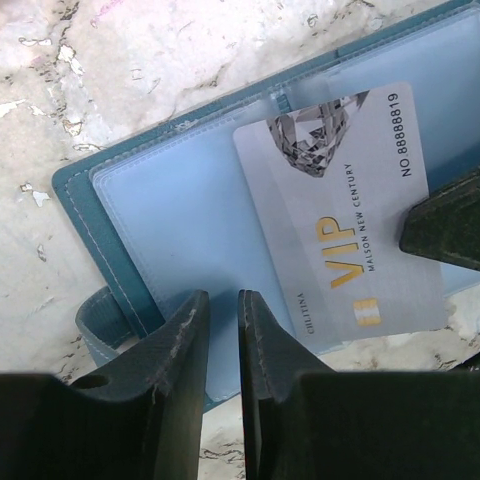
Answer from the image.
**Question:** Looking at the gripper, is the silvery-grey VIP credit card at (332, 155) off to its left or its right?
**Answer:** Right.

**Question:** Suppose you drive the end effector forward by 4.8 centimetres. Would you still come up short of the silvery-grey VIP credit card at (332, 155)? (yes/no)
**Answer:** No.

